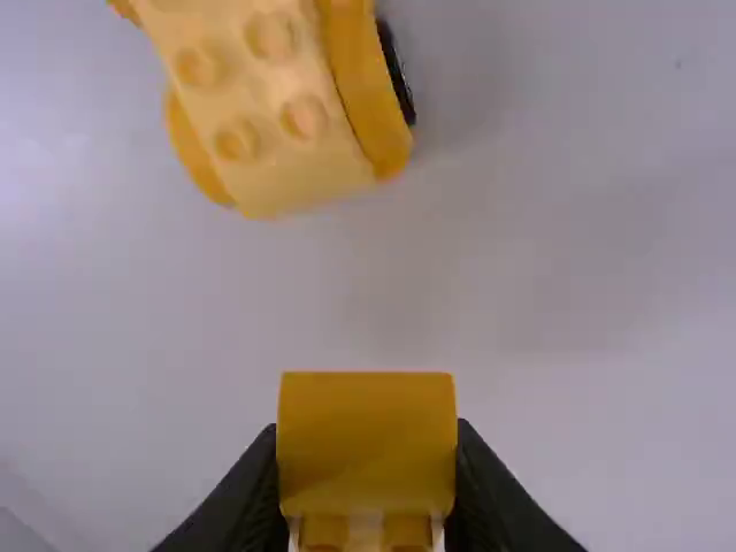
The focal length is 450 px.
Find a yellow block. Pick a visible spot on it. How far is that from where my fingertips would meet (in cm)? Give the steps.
Where the fingertips would meet: pixel (372, 446), depth ≈ 9.5 cm
Yellow block: pixel (366, 442), depth ≈ 7.8 cm
Ahead = object depth − fingertip depth = 7.8 − 9.5 = -1.7 cm
Right of the fingertips ≈ -0.1 cm
Down from the fingertips ≈ -0.7 cm
Total distance = √(ahead² + right² + down²) = √((-1.7)² + (-0.1)² + (-0.7)²) = 1.8 cm
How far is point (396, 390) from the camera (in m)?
0.082
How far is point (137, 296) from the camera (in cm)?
17.2
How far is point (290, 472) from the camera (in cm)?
7.7
